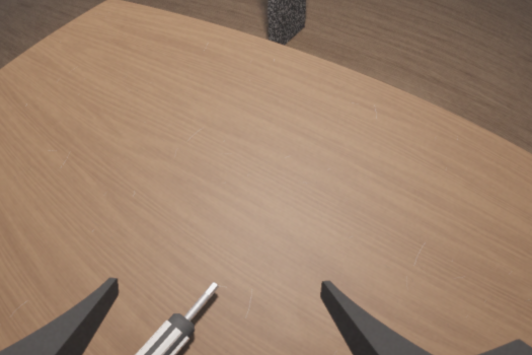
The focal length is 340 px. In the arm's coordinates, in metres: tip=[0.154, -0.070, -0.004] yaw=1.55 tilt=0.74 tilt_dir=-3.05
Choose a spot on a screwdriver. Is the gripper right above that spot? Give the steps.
Screwdriver: at (161, 346)
Going straight down, the gripper lands at: (231, 324)
Offset right in the image ≈ -0.046 m
Offset up in the image ≈ -0.021 m
Image right, in the arm's axes = (cos(yaw), sin(yaw)) = (cos(1.55), sin(1.55)) = (0.021, 1.000)
Image up, in the arm's axes = (-sin(yaw), cos(yaw)) = (-1.000, 0.021)
Move = offset right × image right + offset up × image up = -0.046 × (0.021, 1.000) + (-0.021) × (-1.000, 0.021) = (0.020, -0.046) m
Goal = tip + move = (0.154, -0.070) + (0.020, -0.046) = (0.174, -0.116) m
Distance to move = √(0.020² + (-0.046)²) = 0.050 m
Lined up (within 0.02 m)? 0.050 ≥ 0.02, so no
